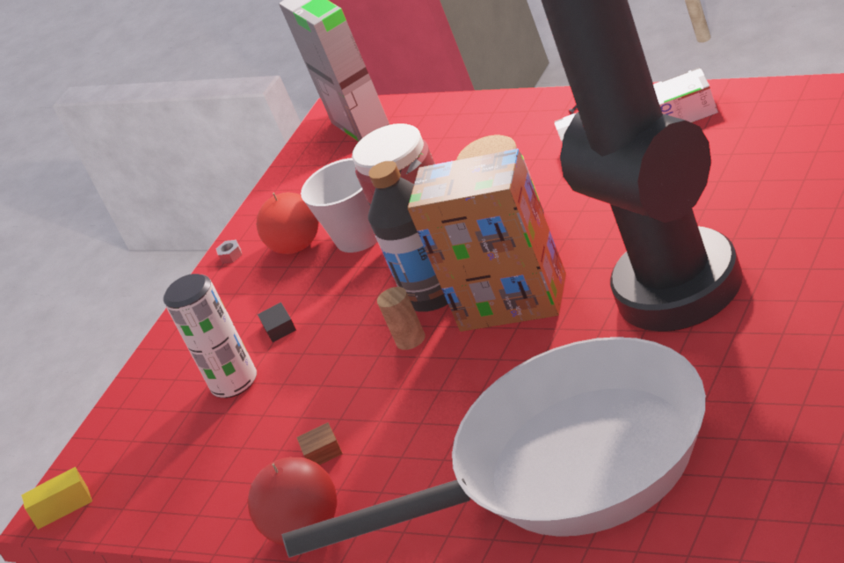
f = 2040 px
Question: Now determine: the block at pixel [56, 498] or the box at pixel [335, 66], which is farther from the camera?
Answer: The box.

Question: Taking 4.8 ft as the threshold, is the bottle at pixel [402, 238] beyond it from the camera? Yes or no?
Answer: Yes.

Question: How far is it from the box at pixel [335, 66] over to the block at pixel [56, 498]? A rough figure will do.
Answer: 2 ft.

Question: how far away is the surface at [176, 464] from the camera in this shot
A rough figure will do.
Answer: 7 ft.

